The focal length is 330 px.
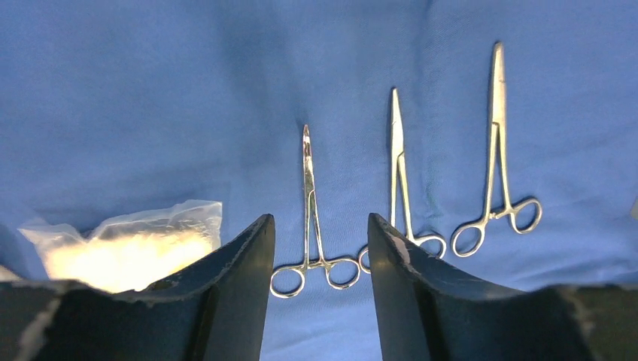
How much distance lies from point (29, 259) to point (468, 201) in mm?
253

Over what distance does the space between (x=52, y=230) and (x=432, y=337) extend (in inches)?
7.20

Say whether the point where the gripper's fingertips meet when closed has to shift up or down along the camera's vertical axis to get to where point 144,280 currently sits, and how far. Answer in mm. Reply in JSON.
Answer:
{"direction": "down", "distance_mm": 34}

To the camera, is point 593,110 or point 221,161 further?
point 593,110

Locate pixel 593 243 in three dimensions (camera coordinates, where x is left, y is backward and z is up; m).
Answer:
(-0.217, -0.259, -0.050)

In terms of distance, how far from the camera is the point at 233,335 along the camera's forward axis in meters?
0.085

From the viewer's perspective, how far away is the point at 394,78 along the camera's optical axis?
0.531ft

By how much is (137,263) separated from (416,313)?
151mm

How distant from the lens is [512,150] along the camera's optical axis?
0.649 feet

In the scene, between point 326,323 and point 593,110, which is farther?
point 326,323

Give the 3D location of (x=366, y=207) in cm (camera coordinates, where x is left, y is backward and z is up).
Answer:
(-2.6, -19.9, -1.6)

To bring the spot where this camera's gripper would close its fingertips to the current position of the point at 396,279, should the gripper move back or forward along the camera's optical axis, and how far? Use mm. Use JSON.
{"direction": "back", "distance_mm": 53}

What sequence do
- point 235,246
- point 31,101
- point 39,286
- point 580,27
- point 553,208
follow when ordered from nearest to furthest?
point 39,286 < point 235,246 < point 31,101 < point 580,27 < point 553,208

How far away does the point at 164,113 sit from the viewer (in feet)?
0.488

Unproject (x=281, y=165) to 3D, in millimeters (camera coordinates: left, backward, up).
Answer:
(23, -173, 9)

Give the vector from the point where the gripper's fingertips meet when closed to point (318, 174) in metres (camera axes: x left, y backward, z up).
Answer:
(0.001, -0.032, 0.022)

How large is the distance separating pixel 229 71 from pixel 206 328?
0.114m

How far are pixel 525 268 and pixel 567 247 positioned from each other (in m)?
0.037

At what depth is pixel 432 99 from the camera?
0.562 feet

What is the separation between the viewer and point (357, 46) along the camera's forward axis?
0.494 ft

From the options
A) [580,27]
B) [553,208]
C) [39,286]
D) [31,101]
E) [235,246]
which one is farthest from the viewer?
[553,208]

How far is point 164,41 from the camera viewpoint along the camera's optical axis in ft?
0.441

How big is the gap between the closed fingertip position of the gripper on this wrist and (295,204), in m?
0.041

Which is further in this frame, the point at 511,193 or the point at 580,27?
the point at 511,193

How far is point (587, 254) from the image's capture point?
26.5 centimetres

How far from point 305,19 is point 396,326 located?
0.126 metres

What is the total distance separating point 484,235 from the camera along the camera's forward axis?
0.228 m
